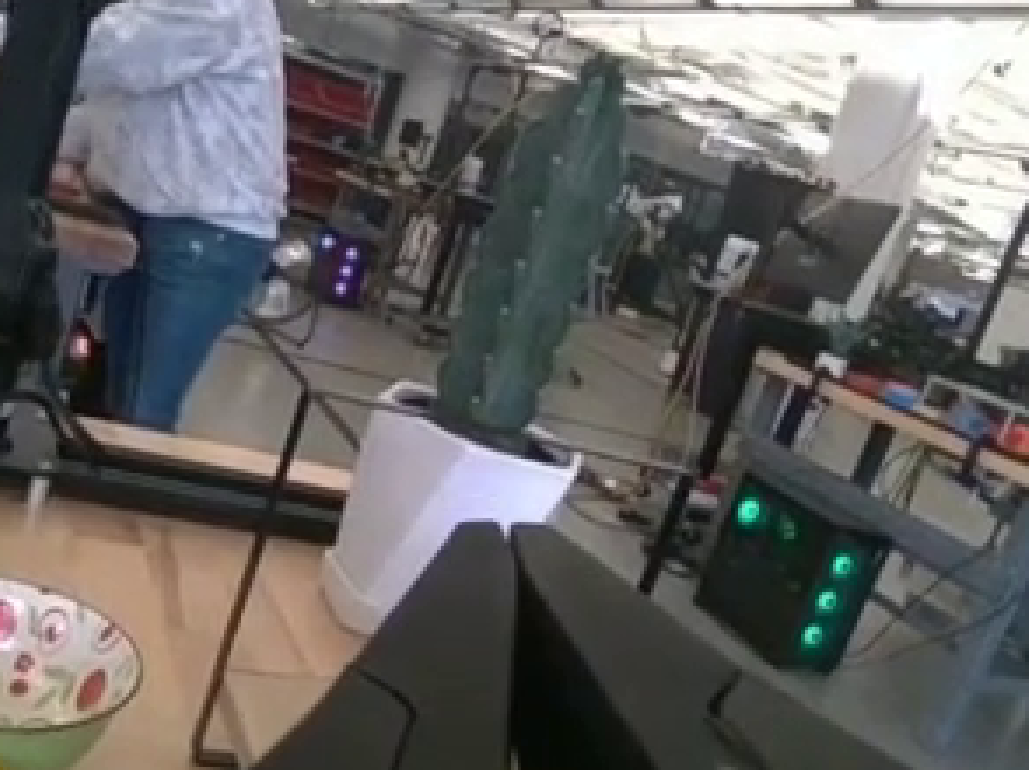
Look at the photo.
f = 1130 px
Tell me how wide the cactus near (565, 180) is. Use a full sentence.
The width of the cactus near (565, 180) is 63 mm.
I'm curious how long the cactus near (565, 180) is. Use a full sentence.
The object referred to as the cactus near (565, 180) is roughly 222 mm long.
